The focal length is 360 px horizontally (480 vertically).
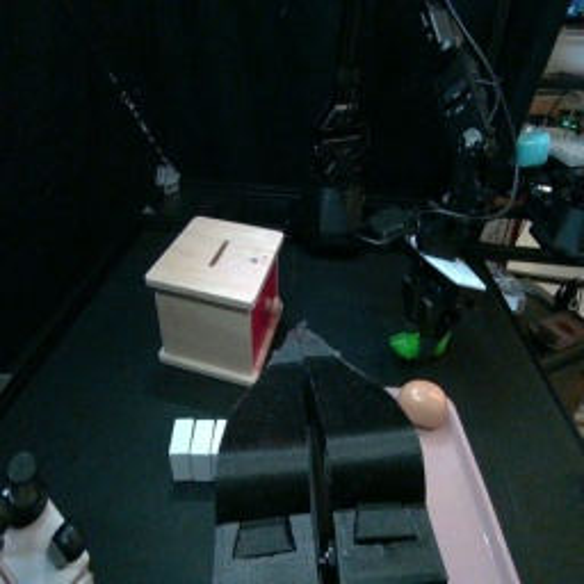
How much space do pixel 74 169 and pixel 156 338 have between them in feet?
0.974

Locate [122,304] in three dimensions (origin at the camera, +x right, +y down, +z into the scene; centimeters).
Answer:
(-29.6, 1.3, 61.7)

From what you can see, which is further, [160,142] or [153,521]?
[160,142]

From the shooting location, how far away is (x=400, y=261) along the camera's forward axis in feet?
2.368

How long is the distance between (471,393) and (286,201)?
22.33 inches

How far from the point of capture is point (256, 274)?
47.6 cm

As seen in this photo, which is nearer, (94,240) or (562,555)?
(562,555)

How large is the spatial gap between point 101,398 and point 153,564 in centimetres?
20.6

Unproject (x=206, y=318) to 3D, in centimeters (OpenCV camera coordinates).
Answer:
(-11.4, 2.3, 47.0)

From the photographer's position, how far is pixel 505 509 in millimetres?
390

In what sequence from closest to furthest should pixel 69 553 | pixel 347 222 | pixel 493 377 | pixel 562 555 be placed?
pixel 69 553, pixel 562 555, pixel 493 377, pixel 347 222

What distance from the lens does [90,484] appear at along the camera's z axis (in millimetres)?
401

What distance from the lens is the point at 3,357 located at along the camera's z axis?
53.1 centimetres

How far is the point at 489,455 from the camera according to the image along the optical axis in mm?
434

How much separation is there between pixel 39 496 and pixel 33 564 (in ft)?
0.098

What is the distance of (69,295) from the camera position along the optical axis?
616 millimetres

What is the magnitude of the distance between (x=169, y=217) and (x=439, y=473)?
67.4cm

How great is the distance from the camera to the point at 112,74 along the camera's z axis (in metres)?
0.727

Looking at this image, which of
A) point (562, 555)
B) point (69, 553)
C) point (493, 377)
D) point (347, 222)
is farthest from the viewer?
point (347, 222)

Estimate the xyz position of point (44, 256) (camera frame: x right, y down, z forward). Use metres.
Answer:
(-0.412, -0.047, 0.587)

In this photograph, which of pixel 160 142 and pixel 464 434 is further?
pixel 160 142

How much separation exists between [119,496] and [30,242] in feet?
1.185

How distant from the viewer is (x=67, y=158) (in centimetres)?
62.4
